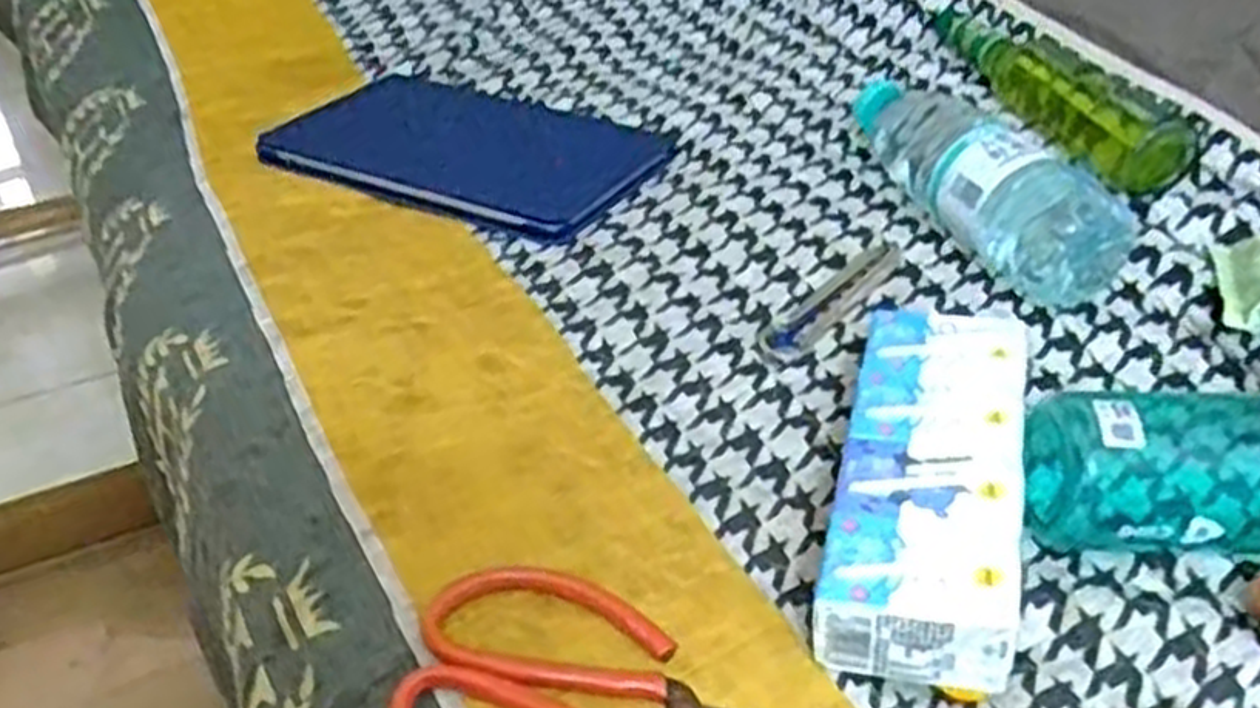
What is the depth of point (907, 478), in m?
0.477
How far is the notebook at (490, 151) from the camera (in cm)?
78.1
